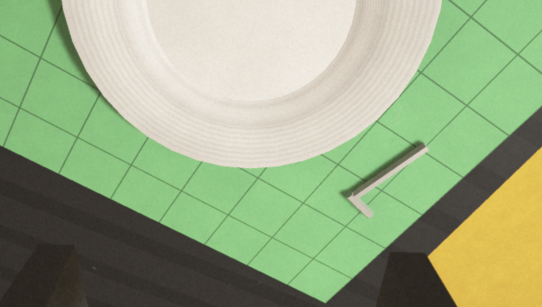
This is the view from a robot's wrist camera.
Input: Is it the plate at (251, 56) or the hex key at (381, 178) that's farther from the camera? Answer in a sentence.
Output: Comparing how far the plate at (251, 56) and the hex key at (381, 178) are from the camera, the farther is the hex key.
Input: What is the distance between the hex key at (381, 178) and the point at (415, 92), measured point to point in cm? Answer in a sentence.
Output: The hex key at (381, 178) and the point at (415, 92) are 6.5 cm apart.
Input: Looking at this photo, what's the depth of the point at (116, 107) in cm? Answer in a sentence.
Output: Measured from the camera, the point at (116, 107) is 29.3 cm away.
Input: Next: depth of the point at (484, 264) minus depth of the point at (421, 94). Use cm. Answer in a sentence.
Output: The distance from the camera to the point at (484, 264) exceeds that to the point at (421, 94) by 127.4 cm.
Input: What's the depth to the point at (342, 41) in cm? Answer in a sentence.
Output: The estimated depth of the point at (342, 41) from the camera is 28.7 cm.
Input: depth of the point at (189, 83)
Use cm. Answer in a sentence.
Output: The camera sees the point at (189, 83) at a depth of 29.7 cm.
Input: i need the depth for the point at (137, 94)
Use cm. Answer in a sentence.
Output: The photo places the point at (137, 94) at a depth of 29.2 cm.
Input: How far is the point at (415, 92) from where the picture was taken in cm? Tell me briefly.
Output: The depth of the point at (415, 92) is 31.1 cm.
